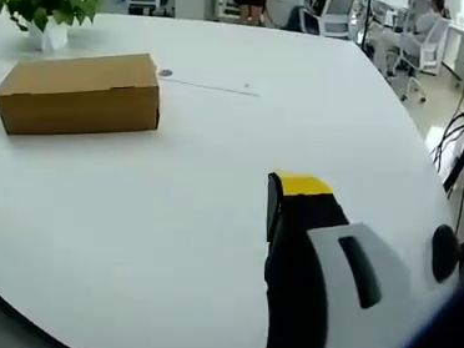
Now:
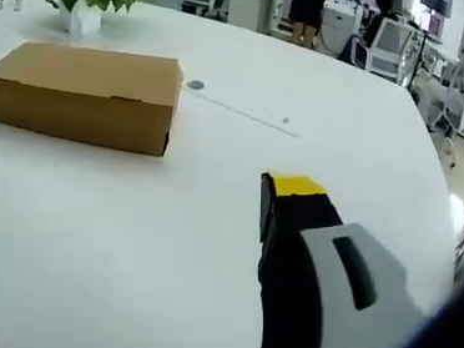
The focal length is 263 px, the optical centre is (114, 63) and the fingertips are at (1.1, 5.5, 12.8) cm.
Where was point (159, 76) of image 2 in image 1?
[139, 68]
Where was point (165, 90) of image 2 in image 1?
[148, 77]
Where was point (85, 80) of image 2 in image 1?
[84, 81]
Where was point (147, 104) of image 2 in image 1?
[139, 88]
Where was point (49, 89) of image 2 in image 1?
[57, 93]
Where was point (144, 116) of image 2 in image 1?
[135, 100]
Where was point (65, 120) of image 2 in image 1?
[73, 117]
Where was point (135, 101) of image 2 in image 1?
[129, 88]
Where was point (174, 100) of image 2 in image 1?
[157, 83]
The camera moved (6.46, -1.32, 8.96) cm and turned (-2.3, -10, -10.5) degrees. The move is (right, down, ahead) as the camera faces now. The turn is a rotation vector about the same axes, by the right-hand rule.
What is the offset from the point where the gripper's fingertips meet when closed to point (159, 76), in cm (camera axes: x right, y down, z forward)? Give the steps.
Match in image 1: (139, 68)
Lens distortion: small
Without the rotation = (139, 68) rotated by (2.3, 10, 10.5) degrees = (186, 66)
Disparity in x = 186 − 159 = 27 px
Pixels from centre = 186 − 114 = 72 px
Depth = (focal length × move right − pixels from centre × move ahead) ÷ disparity = (263 × 6.46 − 72 × 8.96) ÷ 27 = (1698.98 − 645.12) ÷ 27 = 1053.86 ÷ 27 = 39.0 cm
Right of the camera = (x − centre x) × depth ÷ focal length = (159 − 114) × 39.0 ÷ 263 = 6.7 cm
Down from the camera = (y − centre y) × depth ÷ focal length = (76 − 63) × 39.0 ÷ 263 = 1.9 cm
From the fingertips = (right, down, depth) − fingertips = (6.7, 1.9, 39.0) − (1.1, 5.5, 12.8) = (5.6, -3.6, 26.2) cm
If I closed now, would that point be between the fingertips? no
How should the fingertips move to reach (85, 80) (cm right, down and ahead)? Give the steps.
Match in image 1: (84, 81)
Lens distortion: small
Without the rotation = (84, 81) rotated by (2.3, 10, 10.5) degrees = (128, 69)
Disparity in x = 128 − 85 = 43 px
Pixels from centre = 128 − 114 = 14 px
Depth = (focal length × move right − pixels from centre × move ahead) ÷ disparity = (263 × 6.46 − 14 × 8.96) ÷ 43 = (1698.98 − 125.44) ÷ 43 = 1573.54 ÷ 43 = 36.6 cm
Right of the camera = (x − centre x) × depth ÷ focal length = (85 − 114) × 36.6 ÷ 263 = -4.0 cm
Down from the camera = (y − centre y) × depth ÷ focal length = (80 − 63) × 36.6 ÷ 263 = 2.4 cm
From the fingertips = (right, down, depth) − fingertips = (-4.0, 2.4, 36.6) − (1.1, 5.5, 12.8) = (-5.1, -3.1, 23.8) cm
If I closed now, would that point be between the fingertips? no
